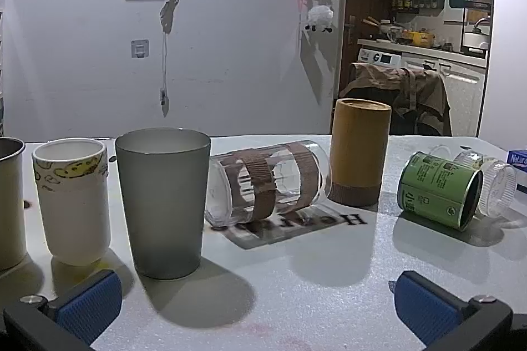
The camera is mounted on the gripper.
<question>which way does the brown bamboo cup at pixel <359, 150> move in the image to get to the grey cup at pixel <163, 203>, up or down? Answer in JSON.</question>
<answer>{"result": "down"}</answer>
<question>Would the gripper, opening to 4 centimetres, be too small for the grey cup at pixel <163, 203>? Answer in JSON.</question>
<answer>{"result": true}</answer>
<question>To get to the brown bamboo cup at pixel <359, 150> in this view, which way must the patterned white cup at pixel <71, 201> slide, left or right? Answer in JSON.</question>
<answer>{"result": "right"}</answer>
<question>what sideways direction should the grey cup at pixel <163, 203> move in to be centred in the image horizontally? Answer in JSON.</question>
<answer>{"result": "right"}</answer>
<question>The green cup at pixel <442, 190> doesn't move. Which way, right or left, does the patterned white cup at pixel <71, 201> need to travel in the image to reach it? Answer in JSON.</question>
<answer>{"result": "right"}</answer>
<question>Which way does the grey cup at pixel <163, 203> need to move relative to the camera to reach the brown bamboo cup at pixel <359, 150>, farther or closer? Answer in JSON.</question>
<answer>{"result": "farther"}</answer>
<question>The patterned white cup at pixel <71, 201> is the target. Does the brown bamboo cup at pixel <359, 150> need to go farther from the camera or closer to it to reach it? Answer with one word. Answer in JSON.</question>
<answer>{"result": "closer"}</answer>
